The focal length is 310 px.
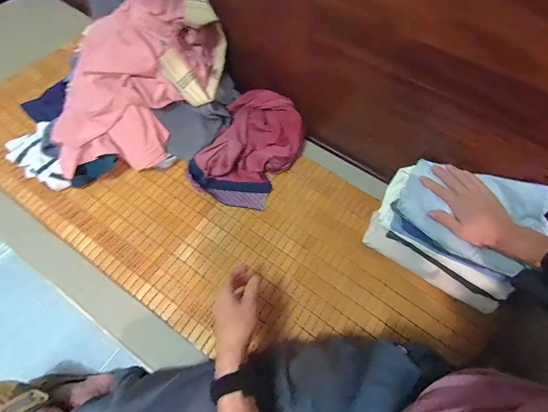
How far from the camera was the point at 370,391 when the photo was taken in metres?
0.403

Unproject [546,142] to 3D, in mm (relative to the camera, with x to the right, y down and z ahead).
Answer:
(429, -99, 464)

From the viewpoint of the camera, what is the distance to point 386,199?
65.3cm

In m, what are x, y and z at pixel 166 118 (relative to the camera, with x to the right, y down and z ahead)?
(-0.234, -0.192, 0.672)

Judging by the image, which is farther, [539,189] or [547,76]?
[539,189]

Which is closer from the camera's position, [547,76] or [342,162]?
[547,76]

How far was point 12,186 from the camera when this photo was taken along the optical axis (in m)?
0.675

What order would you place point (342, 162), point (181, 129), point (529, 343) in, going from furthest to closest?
point (342, 162)
point (181, 129)
point (529, 343)

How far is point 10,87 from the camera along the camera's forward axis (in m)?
0.799

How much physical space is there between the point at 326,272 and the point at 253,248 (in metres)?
0.157

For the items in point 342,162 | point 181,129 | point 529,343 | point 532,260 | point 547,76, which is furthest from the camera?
point 342,162

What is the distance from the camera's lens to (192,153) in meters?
0.718

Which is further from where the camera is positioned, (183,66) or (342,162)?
(342,162)

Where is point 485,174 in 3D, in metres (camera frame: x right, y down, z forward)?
(0.395, -0.059, 0.556)

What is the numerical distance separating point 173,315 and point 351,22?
0.598m

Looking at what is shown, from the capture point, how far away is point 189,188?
701 millimetres

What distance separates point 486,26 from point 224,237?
558mm

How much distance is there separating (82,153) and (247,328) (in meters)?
0.506

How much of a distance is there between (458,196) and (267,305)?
407 millimetres

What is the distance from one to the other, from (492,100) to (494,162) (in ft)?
0.445

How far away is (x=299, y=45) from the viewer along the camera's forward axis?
0.582 m

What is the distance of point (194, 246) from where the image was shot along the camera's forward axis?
0.637 m

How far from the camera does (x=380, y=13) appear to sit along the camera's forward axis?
46.3 cm
